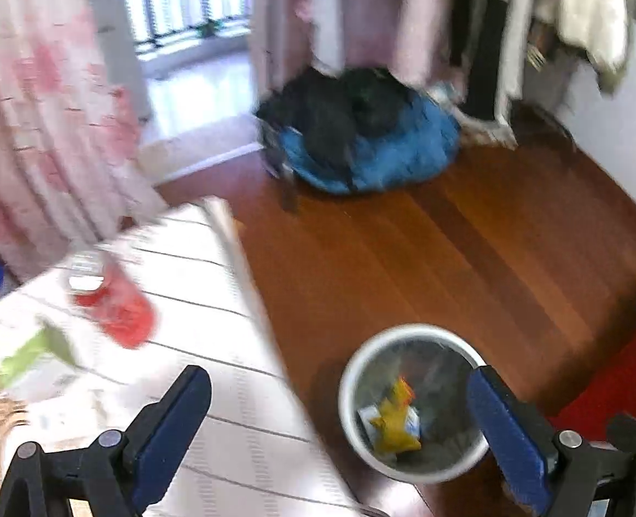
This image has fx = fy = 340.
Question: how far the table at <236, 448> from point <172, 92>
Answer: 1882 millimeters.

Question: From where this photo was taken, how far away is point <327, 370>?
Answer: 745 millimeters.

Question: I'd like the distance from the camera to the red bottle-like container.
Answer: 259 millimeters.

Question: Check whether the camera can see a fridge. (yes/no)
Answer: No.

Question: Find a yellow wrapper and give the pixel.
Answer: <392, 429>

